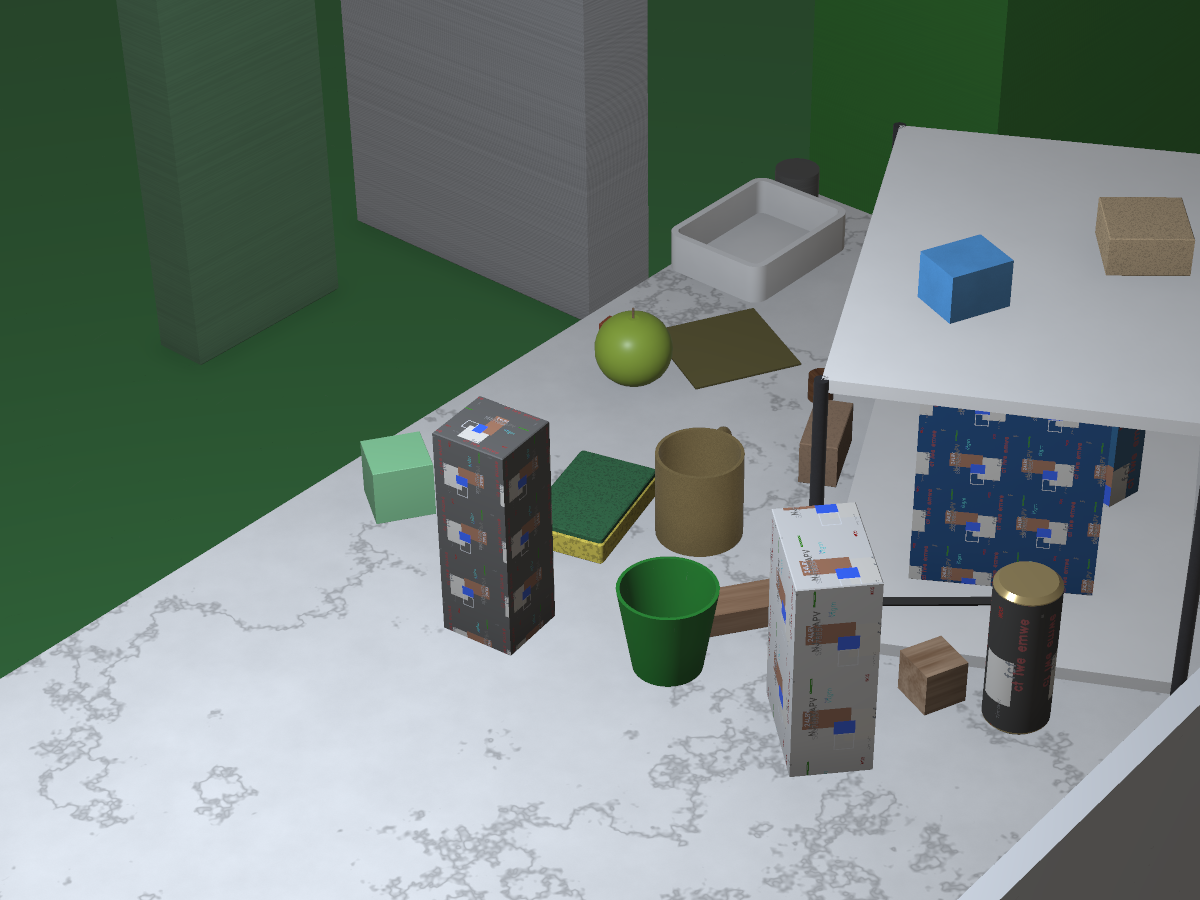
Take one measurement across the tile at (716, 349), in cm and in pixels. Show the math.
Physical size ≈ 10.7 cm
Edges: (673, 360), (777, 336)
Apparent size = √((777 − 673)² + (360 − 336)²) = 107 px
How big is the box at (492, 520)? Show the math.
Physical size ≈ 20.7 cm
Edges: (489, 399), (497, 649)
Apparent size = √((497 − 489)² + (649 − 399)²) = 250 px
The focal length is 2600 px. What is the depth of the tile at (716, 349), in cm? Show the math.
Distance from the camera = focal length × physical size / apparent size = 2600 × 10.7 / 107 = 260.0 cm
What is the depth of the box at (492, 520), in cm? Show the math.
Distance from the camera = focal length × physical size / apparent size = 2600 × 20.7 / 250 = 215.3 cm
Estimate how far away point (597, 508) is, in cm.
221.3
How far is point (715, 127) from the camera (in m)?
4.18
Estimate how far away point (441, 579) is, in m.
2.10
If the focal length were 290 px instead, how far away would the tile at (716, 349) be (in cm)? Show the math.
Distance from the camera = focal length × physical size / apparent size = 290 × 10.7 / 107 = 29.0 cm
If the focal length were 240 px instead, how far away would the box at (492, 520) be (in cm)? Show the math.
Distance from the camera = focal length × physical size / apparent size = 240 × 20.7 / 250 = 19.9 cm
